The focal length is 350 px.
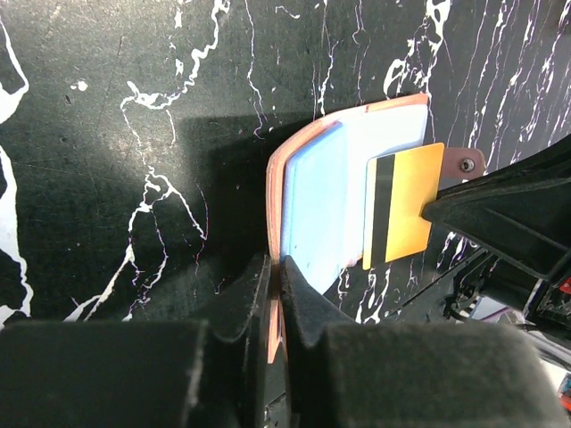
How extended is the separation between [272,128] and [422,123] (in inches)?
4.55

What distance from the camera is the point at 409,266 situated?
31.3 cm

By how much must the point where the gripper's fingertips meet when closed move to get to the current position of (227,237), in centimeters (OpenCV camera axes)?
(-2.2, -0.9, 1.2)

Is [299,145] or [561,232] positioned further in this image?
[561,232]

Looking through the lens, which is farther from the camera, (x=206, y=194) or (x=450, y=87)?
(x=450, y=87)

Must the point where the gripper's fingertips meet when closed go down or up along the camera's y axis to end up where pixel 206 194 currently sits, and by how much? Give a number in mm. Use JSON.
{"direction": "up", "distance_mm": 28}

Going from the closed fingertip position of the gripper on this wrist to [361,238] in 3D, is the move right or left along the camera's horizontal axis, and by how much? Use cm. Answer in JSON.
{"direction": "right", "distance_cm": 5.7}

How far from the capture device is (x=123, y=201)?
123 millimetres

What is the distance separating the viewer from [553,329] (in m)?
0.400

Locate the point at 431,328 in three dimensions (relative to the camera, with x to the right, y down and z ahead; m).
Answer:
(0.015, 0.011, 0.033)

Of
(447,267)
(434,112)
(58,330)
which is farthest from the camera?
(447,267)

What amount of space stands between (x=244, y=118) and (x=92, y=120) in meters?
0.057

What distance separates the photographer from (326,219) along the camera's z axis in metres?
0.179

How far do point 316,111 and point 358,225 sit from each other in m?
0.084

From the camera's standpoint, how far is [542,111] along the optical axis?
416mm

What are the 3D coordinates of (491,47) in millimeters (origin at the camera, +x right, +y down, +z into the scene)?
(164, -131, 267)

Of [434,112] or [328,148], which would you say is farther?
[434,112]

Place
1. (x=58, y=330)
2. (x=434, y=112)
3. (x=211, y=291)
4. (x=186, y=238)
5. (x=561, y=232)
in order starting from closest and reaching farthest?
(x=58, y=330) < (x=186, y=238) < (x=211, y=291) < (x=561, y=232) < (x=434, y=112)

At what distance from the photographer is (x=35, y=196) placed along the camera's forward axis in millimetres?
105

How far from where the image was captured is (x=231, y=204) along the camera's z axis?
156mm

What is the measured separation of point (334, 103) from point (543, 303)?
408 millimetres

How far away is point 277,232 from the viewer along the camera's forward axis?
140 millimetres

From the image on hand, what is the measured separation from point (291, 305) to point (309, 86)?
4.32 inches

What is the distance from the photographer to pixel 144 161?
12.3 centimetres

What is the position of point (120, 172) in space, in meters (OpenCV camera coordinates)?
(-0.054, -0.015, 0.119)

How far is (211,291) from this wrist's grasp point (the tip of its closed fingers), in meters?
0.038

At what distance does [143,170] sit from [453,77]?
22.5 centimetres
